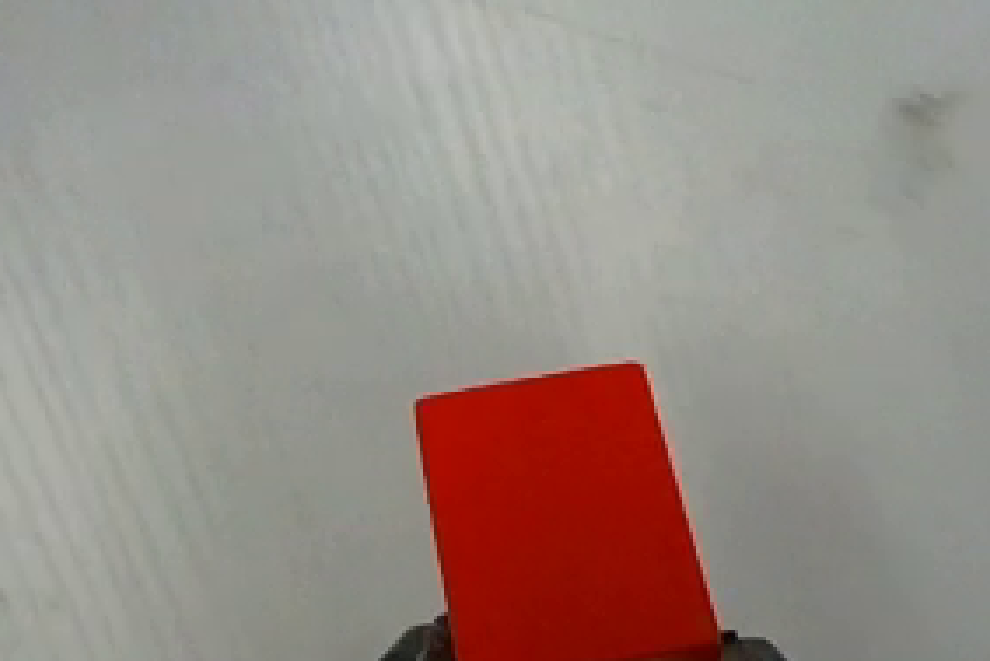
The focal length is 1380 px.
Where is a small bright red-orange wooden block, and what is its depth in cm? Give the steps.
Position in the image: (564, 512)
Edge pixels: (450, 608), (697, 559)
Size in pixels = sqrt((697 - 450)**2 + (608 - 559)**2) = 252 px
Real size ~ 2.4 cm
Depth = focal length * real size / size in pixels = 1380 * 2.4 / 252 = 13.1 cm
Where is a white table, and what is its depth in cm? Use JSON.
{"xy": [5, 162], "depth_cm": 22.3}
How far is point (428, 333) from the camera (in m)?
0.231
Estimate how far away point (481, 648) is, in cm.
12.9
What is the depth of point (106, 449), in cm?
22.9
